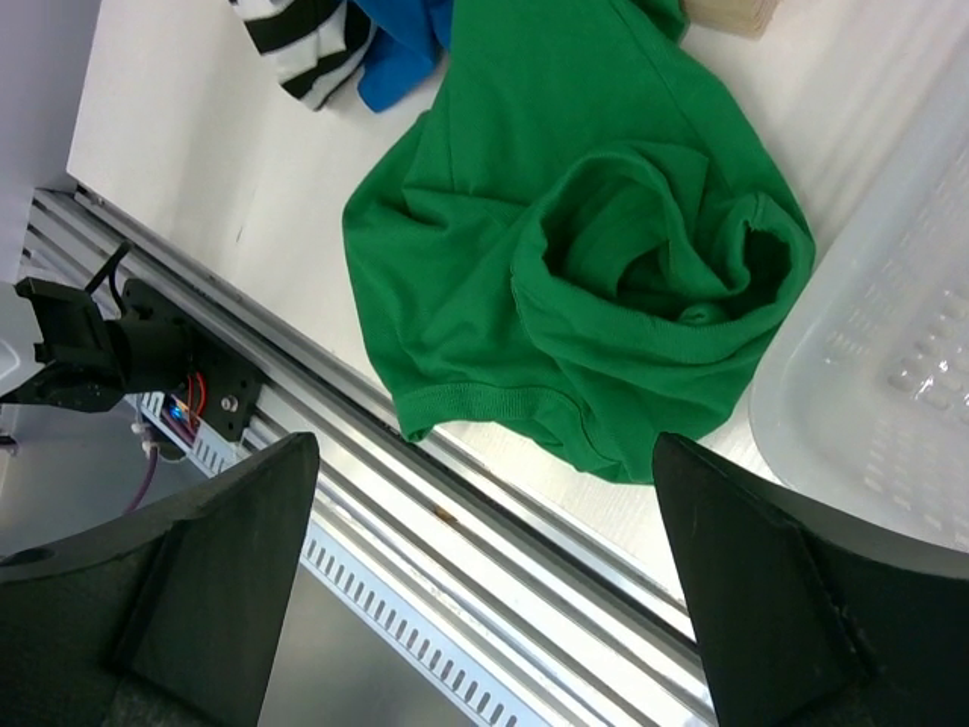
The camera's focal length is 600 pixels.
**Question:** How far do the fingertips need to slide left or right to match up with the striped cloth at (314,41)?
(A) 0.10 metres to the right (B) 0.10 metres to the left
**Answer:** B

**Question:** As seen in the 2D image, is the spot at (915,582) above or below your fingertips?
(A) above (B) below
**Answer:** B

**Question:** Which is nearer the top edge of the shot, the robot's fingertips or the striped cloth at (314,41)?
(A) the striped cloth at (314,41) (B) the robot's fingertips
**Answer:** A

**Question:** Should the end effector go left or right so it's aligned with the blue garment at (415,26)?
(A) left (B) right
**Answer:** A

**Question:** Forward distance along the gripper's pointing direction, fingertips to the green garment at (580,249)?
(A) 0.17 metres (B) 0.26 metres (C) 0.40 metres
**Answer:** A

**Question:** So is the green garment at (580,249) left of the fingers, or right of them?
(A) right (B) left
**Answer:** A

